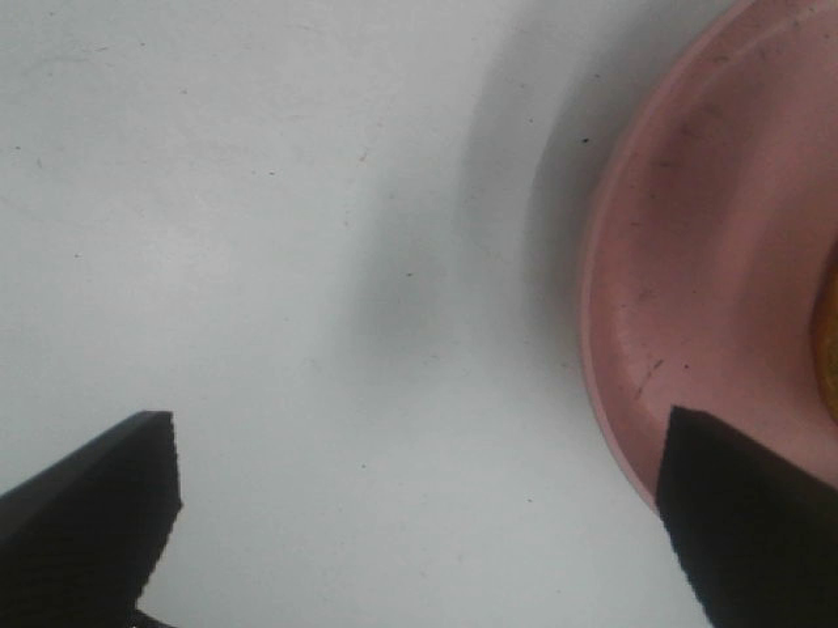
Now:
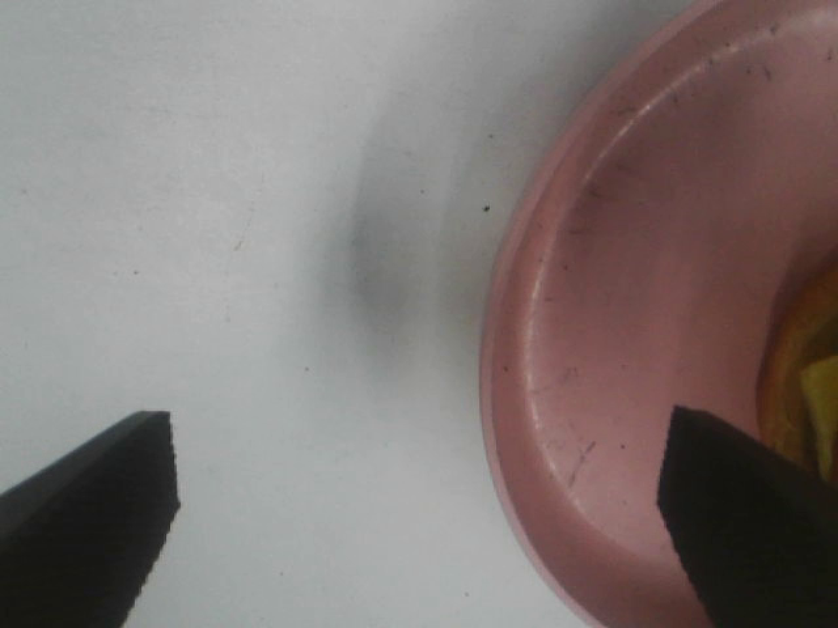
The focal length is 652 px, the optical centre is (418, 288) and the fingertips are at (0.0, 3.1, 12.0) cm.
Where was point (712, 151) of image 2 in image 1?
[789, 102]
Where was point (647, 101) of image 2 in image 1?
[738, 51]
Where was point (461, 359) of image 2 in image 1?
[547, 276]
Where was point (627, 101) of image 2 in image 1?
[722, 50]
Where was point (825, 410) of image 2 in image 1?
out of view
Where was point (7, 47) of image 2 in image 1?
out of view
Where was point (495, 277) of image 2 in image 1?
[589, 201]
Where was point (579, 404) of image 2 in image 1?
[651, 324]
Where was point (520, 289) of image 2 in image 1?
[613, 213]
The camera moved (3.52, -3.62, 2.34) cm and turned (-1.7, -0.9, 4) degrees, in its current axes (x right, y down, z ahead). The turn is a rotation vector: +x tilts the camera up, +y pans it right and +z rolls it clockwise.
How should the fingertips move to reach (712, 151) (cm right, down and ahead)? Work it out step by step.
Same point in image 1: (789, 102)
Lens distortion: small
Without the rotation = (789, 102) rotated by (1.7, 0.9, -4) degrees = (791, 53)
Shift in y = 53 - 151 = -98 px
Pixels from centre = 53 - 288 = -235 px
Depth = (focal length · move down - pixels from centre · move ahead) / shift = (652 · (-3.62) - (-235) · 2.34) / (-98) = (-2360.24 - (-549.9)) / (-98) = -1810.34 / (-98) = 18.5 cm
Right of the camera = (x - centre x) · depth / focal length = (712 - 418) · 18.5 / 652 = 8.3 cm
Down from the camera = (y - centre y) · depth / focal length = (151 - 288) · 18.5 / 652 = -3.9 cm
From the fingertips = (right, down, depth) - fingertips = (8.3, -3.9, 18.5) - (0.0, 3.1, 12.0) = (8.3, -7.0, 6.5) cm
Between the fingers? no
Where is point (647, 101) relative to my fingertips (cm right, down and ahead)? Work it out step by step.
Same point in image 1: (738, 51)
Lens distortion: small
Without the rotation = (738, 51) rotated by (1.7, 0.9, -4) degrees = (736, 4)
Shift in y = 4 - 101 = -97 px
Pixels from centre = 4 - 288 = -284 px
Depth = (focal length · move down - pixels from centre · move ahead) / shift = (652 · (-3.62) - (-284) · 2.34) / (-97) = (-2360.24 - (-664.56)) / (-97) = -1695.68 / (-97) = 17.5 cm
Right of the camera = (x - centre x) · depth / focal length = (647 - 418) · 17.5 / 652 = 6.1 cm
Down from the camera = (y - centre y) · depth / focal length = (101 - 288) · 17.5 / 652 = -5.0 cm
From the fingertips = (right, down, depth) - fingertips = (6.1, -5.0, 17.5) - (0.0, 3.1, 12.0) = (6.1, -8.1, 5.5) cm
Between the fingers? no
